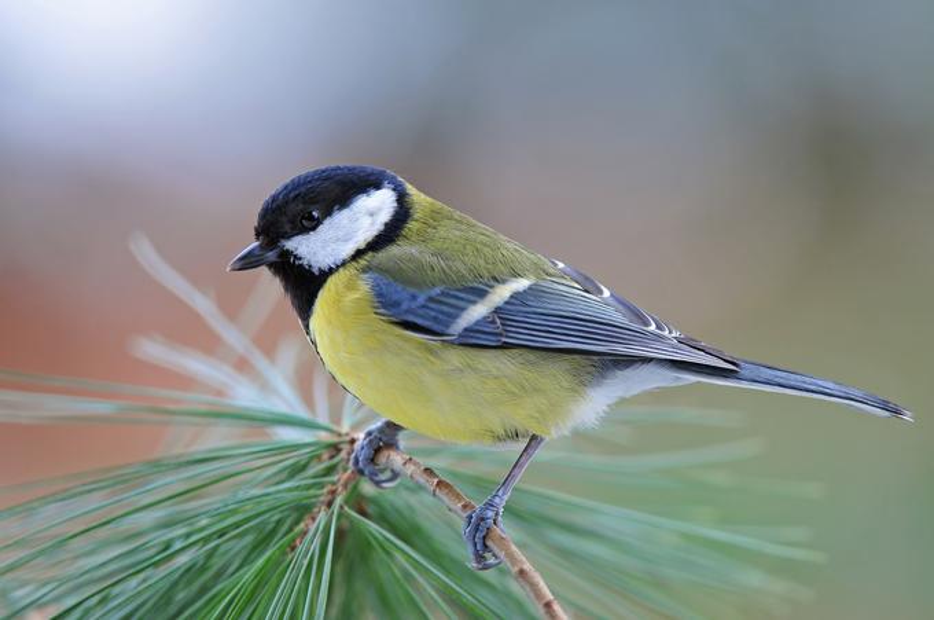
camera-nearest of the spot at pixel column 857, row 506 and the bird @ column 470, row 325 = bird @ column 470, row 325
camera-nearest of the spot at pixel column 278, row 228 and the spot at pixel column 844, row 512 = spot at pixel column 278, row 228
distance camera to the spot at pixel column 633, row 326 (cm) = 29.4
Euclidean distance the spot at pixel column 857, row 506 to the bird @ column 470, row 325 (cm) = 15.6
